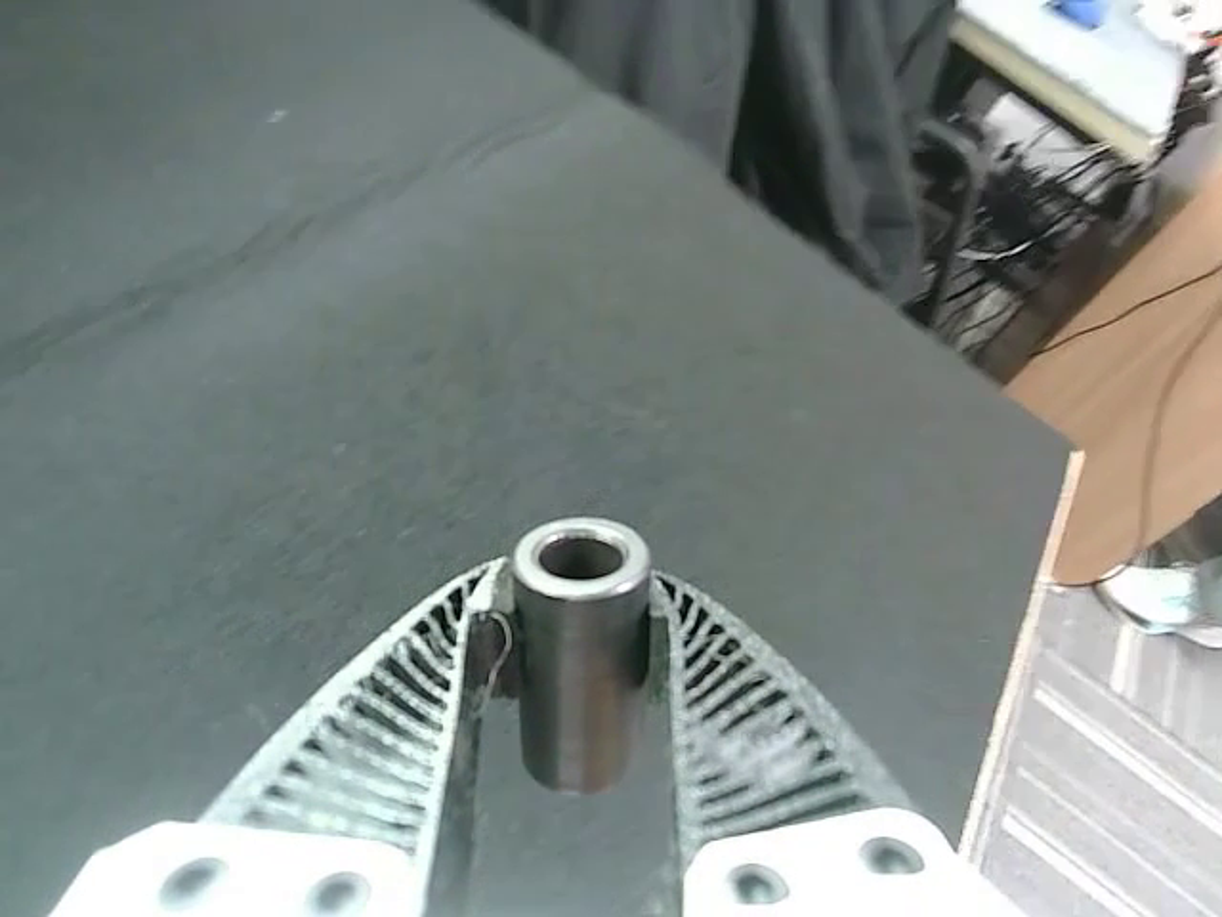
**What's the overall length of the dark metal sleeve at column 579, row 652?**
43 mm

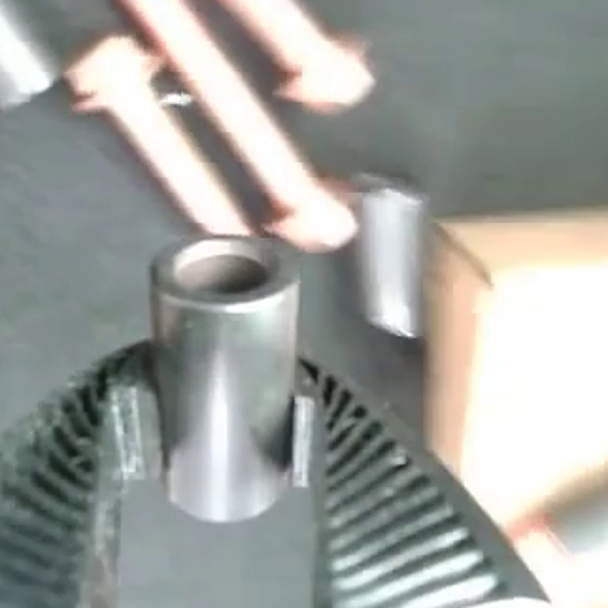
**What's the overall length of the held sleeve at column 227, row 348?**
41 mm

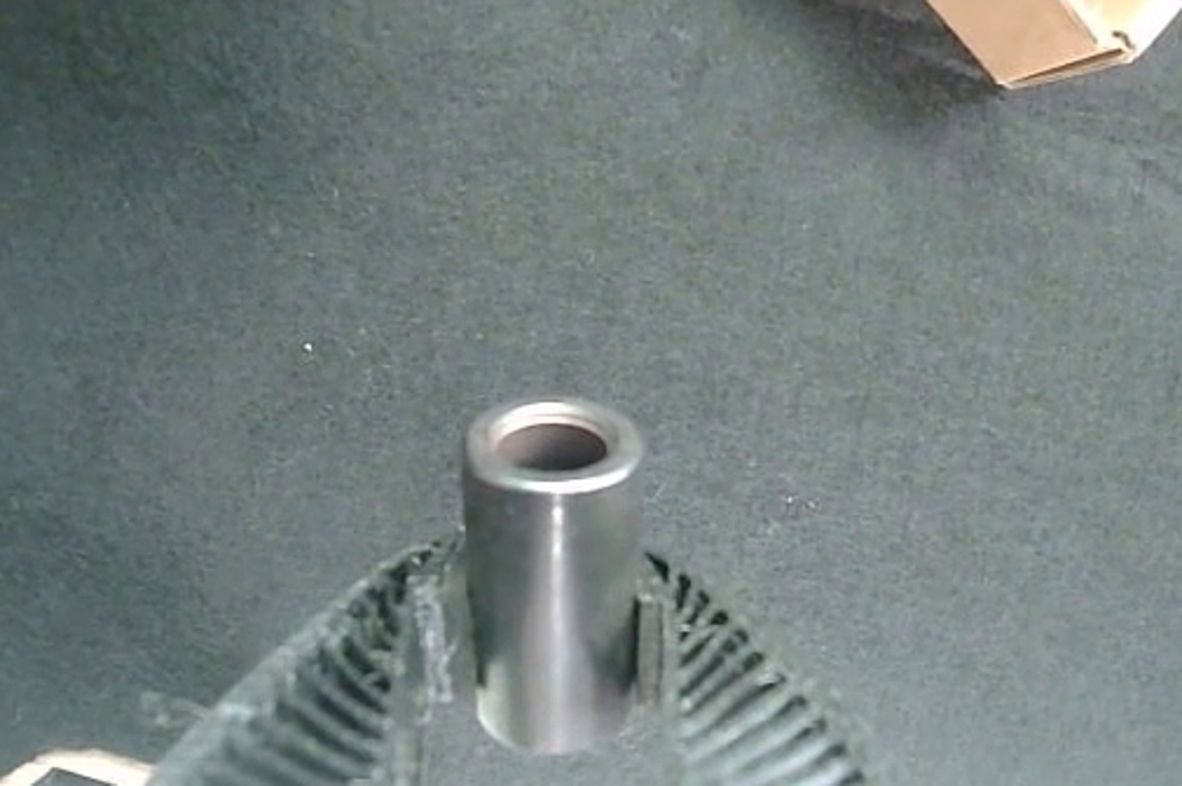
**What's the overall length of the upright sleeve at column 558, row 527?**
42 mm

